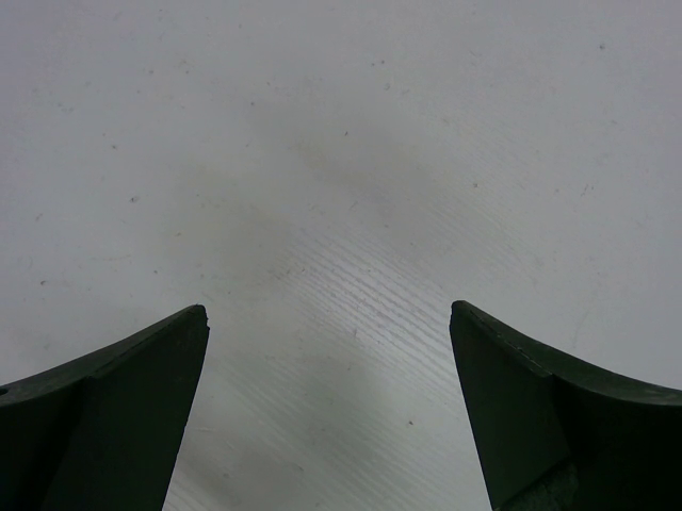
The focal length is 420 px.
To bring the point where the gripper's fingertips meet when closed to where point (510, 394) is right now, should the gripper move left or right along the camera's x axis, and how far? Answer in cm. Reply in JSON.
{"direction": "right", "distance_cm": 4.3}

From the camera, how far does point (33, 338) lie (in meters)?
0.213

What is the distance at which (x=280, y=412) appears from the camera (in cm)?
21.9

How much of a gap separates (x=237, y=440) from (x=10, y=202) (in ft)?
0.583

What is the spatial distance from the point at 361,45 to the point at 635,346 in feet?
0.834

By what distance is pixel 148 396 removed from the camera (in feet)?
0.342

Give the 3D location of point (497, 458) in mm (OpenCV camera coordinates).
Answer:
(38, 50, 104)

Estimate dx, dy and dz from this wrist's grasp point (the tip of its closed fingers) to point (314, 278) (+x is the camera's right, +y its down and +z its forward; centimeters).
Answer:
(-1.1, -0.8, 8.8)

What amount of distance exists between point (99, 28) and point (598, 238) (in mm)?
337

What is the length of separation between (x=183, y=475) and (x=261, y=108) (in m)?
0.208

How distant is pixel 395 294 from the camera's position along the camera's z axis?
0.240 m

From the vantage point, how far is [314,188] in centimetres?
24.9

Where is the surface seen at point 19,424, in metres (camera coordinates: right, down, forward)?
(-0.050, 0.025, 0.064)

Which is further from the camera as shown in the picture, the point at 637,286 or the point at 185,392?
the point at 637,286

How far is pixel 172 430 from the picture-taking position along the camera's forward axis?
0.386ft

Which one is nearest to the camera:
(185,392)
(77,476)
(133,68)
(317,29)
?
(77,476)

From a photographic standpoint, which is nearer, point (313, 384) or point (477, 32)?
point (313, 384)

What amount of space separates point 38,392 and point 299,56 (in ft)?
0.811

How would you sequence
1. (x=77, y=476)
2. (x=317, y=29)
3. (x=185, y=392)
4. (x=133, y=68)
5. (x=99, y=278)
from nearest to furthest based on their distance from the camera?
(x=77, y=476) → (x=185, y=392) → (x=99, y=278) → (x=133, y=68) → (x=317, y=29)

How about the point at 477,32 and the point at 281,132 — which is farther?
the point at 477,32

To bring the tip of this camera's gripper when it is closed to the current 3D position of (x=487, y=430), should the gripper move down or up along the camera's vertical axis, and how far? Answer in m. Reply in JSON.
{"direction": "down", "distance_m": 0.026}

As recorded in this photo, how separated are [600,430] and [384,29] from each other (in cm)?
28.3

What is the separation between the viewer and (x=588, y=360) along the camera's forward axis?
0.803 feet

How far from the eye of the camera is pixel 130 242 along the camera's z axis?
230mm

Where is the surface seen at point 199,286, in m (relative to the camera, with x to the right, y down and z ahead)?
(-0.078, 0.015, 0.229)

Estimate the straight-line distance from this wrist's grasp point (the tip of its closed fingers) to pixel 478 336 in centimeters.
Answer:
5.4

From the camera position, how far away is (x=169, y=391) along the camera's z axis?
0.117 meters
